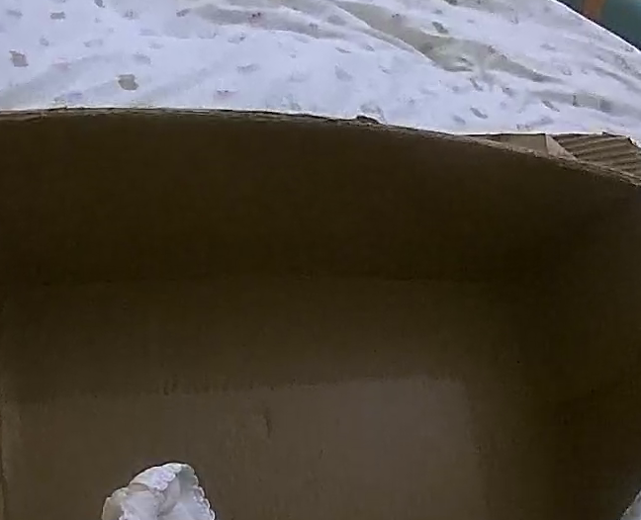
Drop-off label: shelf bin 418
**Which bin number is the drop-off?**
The drop-off is shelf bin 418.

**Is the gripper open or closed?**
Can't tell, no gripper is clearly visible

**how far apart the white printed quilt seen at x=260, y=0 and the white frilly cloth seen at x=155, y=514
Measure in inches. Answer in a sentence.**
The vector from the white printed quilt seen at x=260, y=0 to the white frilly cloth seen at x=155, y=514 has a length of 30.3 inches.

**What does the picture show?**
It shows the inside of a brown cardboard box with a white ruffled item at the bottom edge and a white patterned fabric behind the box.

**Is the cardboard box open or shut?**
Open

